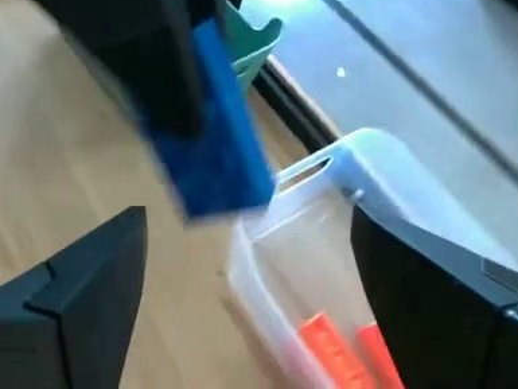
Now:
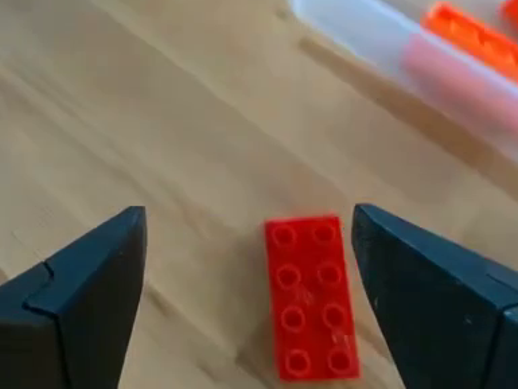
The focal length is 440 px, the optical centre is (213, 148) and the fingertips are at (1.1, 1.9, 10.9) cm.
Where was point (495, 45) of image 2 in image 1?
[344, 359]
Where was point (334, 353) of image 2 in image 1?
out of view
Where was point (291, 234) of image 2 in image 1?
out of view
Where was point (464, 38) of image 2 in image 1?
[323, 348]
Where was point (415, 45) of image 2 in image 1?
[291, 342]
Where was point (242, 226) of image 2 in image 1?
out of view
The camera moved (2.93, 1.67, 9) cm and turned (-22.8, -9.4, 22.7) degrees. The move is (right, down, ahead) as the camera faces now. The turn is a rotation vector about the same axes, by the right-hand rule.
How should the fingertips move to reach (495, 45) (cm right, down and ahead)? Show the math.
Same point in image 1: (344, 359)
Lens distortion: too large to triangulate
Depth ≈ 18.2 cm
Right of the camera = (x - centre x) · depth / focal length = (495 - 213) · 18.2 / 440 = 11.7 cm
Down from the camera = (y - centre y) · depth / focal length = (45 - 148) · 18.2 / 440 = -4.3 cm
From the fingertips = (right, down, depth) - fingertips = (11.7, -4.3, 18.2) - (1.1, 1.9, 10.9) = (10.6, -6.2, 7.3) cm
Between the fingers? no
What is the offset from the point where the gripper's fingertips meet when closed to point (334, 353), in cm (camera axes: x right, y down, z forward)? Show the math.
Same point in image 1: out of view, so can't triangulate
Depth ≈ 17.0 cm
Right of the camera = (x - centre x) · depth / focal length = (334 - 213) · 17.0 / 440 = 4.7 cm
Down from the camera = (y - centre y) · depth / focal length = (353 - 148) · 17.0 / 440 = 7.9 cm
From the fingertips = (right, down, depth) - fingertips = (4.7, 7.9, 17.0) - (1.1, 1.9, 10.9) = (3.6, 6.0, 6.1) cm
Between the fingers? no
